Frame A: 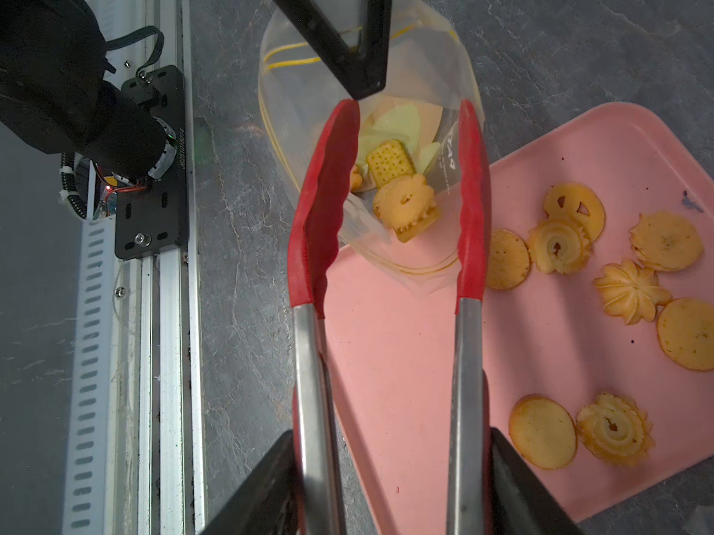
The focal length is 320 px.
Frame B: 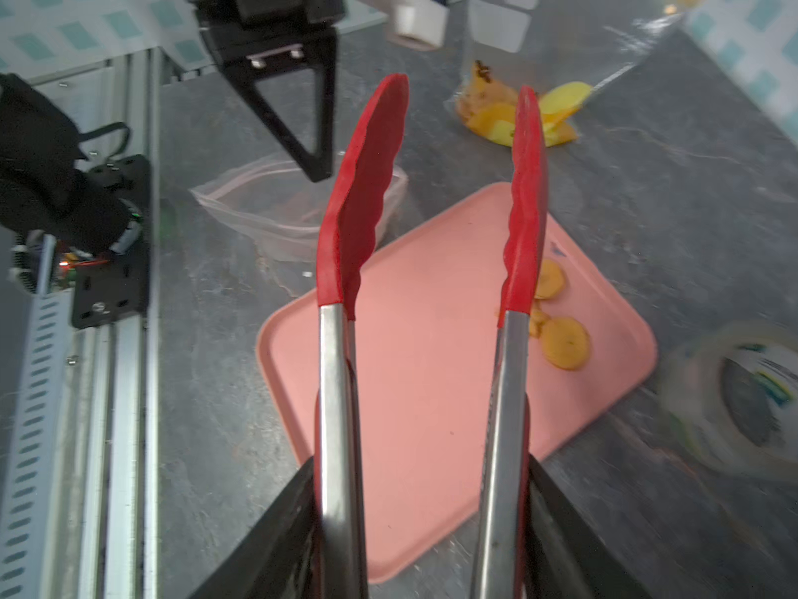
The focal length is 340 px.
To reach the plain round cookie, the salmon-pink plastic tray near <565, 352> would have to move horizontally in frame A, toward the right.
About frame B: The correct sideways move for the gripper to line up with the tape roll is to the right.
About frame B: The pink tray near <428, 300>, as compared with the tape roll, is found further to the left in the image.
